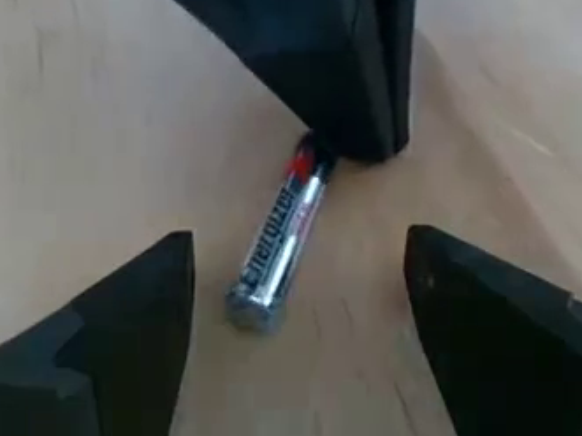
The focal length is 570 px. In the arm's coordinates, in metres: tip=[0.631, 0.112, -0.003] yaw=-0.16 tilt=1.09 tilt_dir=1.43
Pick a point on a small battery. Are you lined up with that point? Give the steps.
Small battery: pixel (276, 250)
Where the gripper would land if it went straight down: (303, 284)
Gap right in the picture ~ -0.005 m
Gap up in the picture ~ 0.006 m
Picture right, in the arm's axes = (cos(yaw), sin(yaw)) = (cos(-0.16), sin(-0.16)) = (0.987, -0.159)
Picture up, in the arm's axes = (-sin(yaw), cos(yaw)) = (0.159, 0.987)
Move = gap right * picture right + gap up * picture up = -0.005 * (0.987, -0.159) + 0.006 * (0.159, 0.987) = (-0.004, 0.007) m
Goal = tip + move = (0.631, 0.112) + (-0.004, 0.007) = (0.627, 0.119) m
Length of the move = sqrt((-0.004)**2 + 0.007**2) = 0.008 m
Lined up (within 0.02 m)? 0.008 < 0.02, so yes
